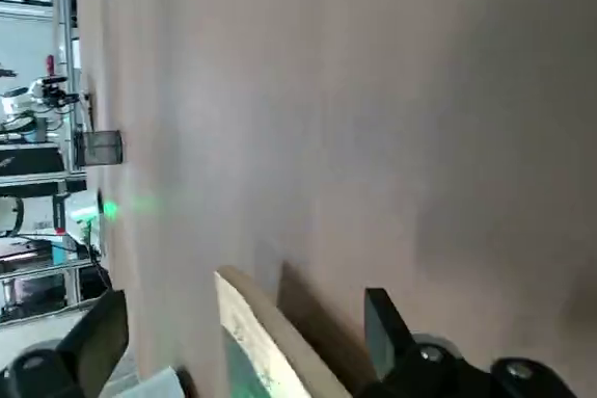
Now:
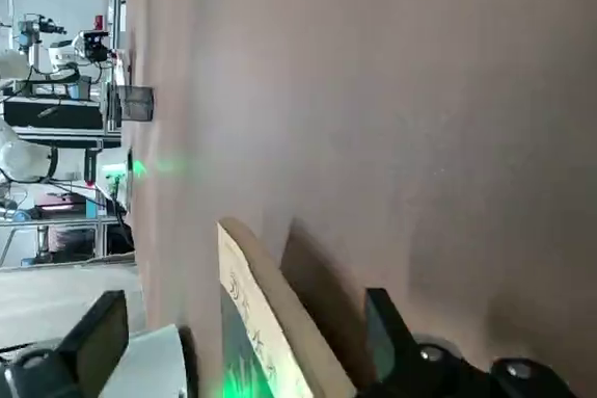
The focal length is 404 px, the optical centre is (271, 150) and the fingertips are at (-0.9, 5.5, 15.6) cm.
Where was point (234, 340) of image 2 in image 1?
[244, 378]
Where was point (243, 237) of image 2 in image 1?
[242, 282]
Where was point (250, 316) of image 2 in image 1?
[257, 354]
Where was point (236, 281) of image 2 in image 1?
[239, 323]
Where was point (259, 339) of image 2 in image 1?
[268, 376]
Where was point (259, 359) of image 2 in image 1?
[269, 392]
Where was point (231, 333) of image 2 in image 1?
[240, 371]
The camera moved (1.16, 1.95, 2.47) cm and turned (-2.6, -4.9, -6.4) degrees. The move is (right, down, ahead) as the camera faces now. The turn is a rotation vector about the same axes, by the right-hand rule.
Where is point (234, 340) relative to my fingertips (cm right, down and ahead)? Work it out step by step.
In image 1: (244, 378)
Lens distortion: small
With the camera's turn undone = (244, 378) rotated by (2.6, 4.9, 6.4) degrees = (255, 351)
Shift in x = 255 - 234 = 21 px
Pixels from centre = 255 - 271 = -16 px
Depth = (focal length · move right - pixels from centre · move ahead) / shift = (404 · 1.16 - (-16) · 2.47) / 21 = (468.64 - (-39.52)) / 21 = 508.16 / 21 = 24.2 cm
Right of the camera = (x - centre x) · depth / focal length = (234 - 271) · 24.2 / 404 = -2.2 cm
Down from the camera = (y - centre y) · depth / focal length = (340 - 150) · 24.2 / 404 = 11.4 cm
From the fingertips = (right, down, depth) - fingertips = (-2.2, 11.4, 24.2) - (-0.9, 5.5, 15.6) = (-1.3, 5.9, 8.6) cm
Is that point where the fingertips would close? no
